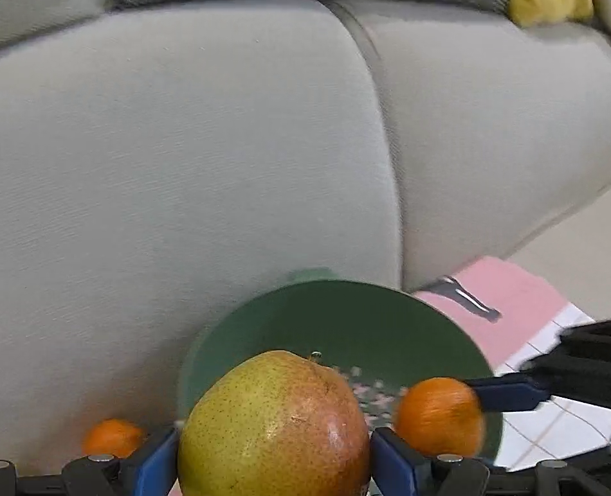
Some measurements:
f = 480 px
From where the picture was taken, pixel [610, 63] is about 706mm away.
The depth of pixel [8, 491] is 71mm.
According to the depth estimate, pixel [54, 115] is 262mm from the camera.
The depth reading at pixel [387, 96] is 415mm.
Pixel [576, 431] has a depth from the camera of 327mm.
